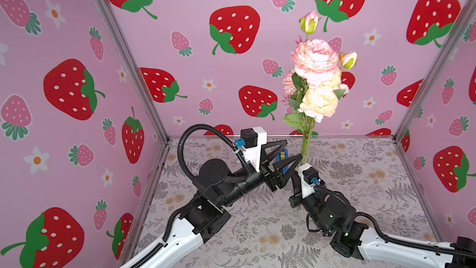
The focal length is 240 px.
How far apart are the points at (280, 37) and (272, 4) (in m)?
0.110
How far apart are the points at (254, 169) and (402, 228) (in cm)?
71.1
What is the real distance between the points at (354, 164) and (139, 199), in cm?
96.1
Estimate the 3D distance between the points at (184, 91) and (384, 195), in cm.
96.3
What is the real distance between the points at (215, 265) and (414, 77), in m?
1.078
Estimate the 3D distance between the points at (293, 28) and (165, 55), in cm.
49.4
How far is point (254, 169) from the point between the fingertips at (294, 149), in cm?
10.9
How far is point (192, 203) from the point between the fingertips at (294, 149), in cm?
25.7
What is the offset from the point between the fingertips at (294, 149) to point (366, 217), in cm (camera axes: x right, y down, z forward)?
18.9, 17.0, 5.2
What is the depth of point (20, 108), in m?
0.545
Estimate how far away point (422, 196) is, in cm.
107.4
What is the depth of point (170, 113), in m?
1.143
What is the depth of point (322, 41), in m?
0.406
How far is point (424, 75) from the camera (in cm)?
101.7
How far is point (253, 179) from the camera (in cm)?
53.4
